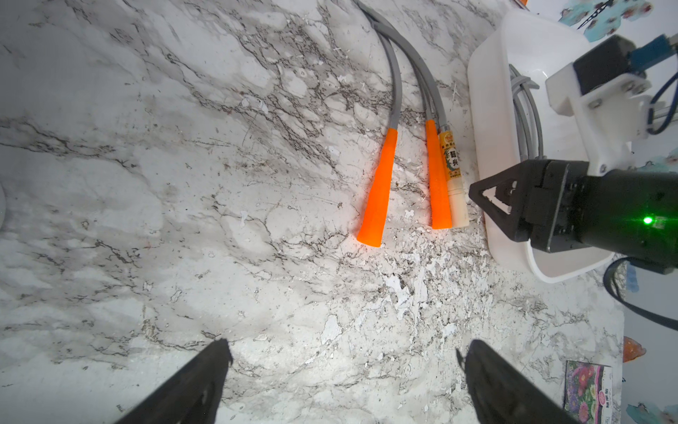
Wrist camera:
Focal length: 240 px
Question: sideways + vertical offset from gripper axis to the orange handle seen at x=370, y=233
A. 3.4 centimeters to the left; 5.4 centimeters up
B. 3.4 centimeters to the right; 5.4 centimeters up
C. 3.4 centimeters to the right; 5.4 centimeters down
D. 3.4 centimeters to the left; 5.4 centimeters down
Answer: C

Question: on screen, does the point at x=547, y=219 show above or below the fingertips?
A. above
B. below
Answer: A

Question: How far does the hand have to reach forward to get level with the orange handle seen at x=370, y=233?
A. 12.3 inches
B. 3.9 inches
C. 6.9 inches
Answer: C

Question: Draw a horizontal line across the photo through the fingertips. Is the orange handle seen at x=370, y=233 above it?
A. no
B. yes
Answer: B

